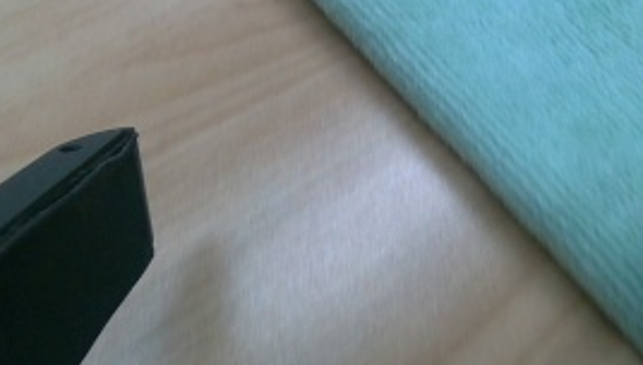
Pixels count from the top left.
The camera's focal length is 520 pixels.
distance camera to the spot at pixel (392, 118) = 13.0 centimetres
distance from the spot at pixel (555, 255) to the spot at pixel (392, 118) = 5.0 centimetres
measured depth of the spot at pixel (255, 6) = 14.6 centimetres
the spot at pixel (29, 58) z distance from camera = 14.2 centimetres
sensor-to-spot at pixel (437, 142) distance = 12.7 centimetres
